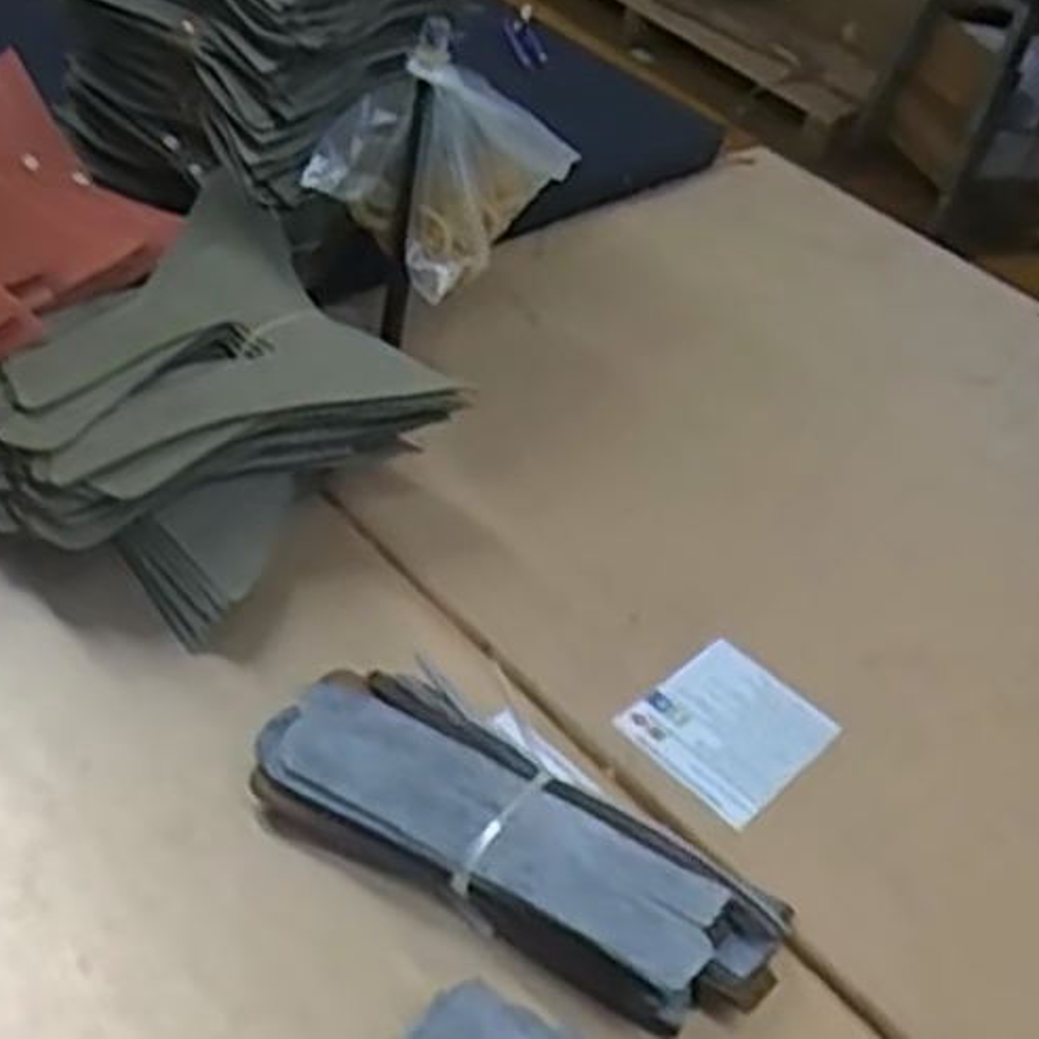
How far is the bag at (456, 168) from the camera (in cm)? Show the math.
Opposite edges: (558, 135), (414, 290)
Real size ≈ 10.6 cm
Size in the image = √((558 - 414)² + (290 - 135)²) = 212 px
Focal length ≈ 1430 px
Depth = focal length · real size / size in the image = 1430 · 10.6 / 212 = 71.5 cm
